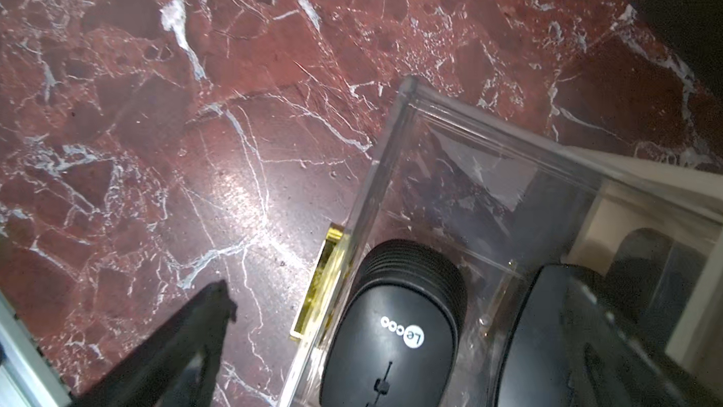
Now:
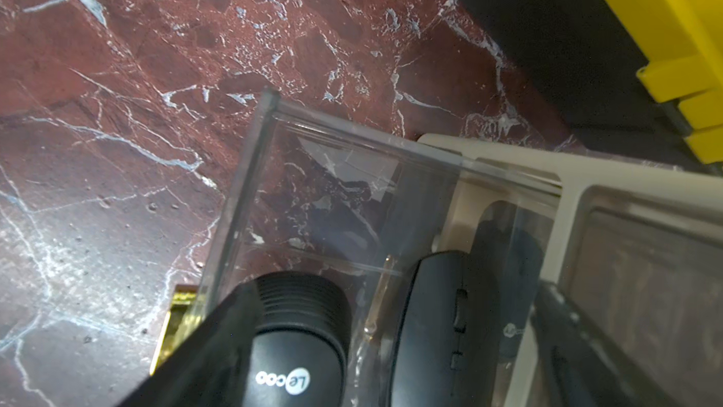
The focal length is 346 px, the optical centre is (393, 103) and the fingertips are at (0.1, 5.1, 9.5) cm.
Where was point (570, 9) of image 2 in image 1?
out of view
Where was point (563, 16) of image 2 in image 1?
out of view
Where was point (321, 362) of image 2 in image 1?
[435, 328]
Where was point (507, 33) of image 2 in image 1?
[702, 52]
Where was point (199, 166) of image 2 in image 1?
[369, 148]
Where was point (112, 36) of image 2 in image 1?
[322, 38]
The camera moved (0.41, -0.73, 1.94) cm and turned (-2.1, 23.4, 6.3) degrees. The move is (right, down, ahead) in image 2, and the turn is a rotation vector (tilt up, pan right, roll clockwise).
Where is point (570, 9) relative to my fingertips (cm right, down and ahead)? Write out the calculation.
In image 1: out of view, so can't triangulate
Depth ~ 20.4 cm
Right of the camera ~ 10.5 cm
Down from the camera ~ -5.2 cm
From the fingertips = (right, down, depth) - fingertips = (10.5, -5.2, 20.4) - (0.1, 5.1, 9.5) = (10.4, -10.3, 10.9) cm
Is that point where the fingertips would close? no
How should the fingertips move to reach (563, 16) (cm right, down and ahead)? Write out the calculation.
In image 1: out of view, so can't triangulate
Depth ~ 21.5 cm
Right of the camera ~ 10.6 cm
Down from the camera ~ -5.1 cm
From the fingertips = (right, down, depth) - fingertips = (10.6, -5.1, 21.5) - (0.1, 5.1, 9.5) = (10.5, -10.2, 12.0) cm
Is that point where the fingertips would close? no
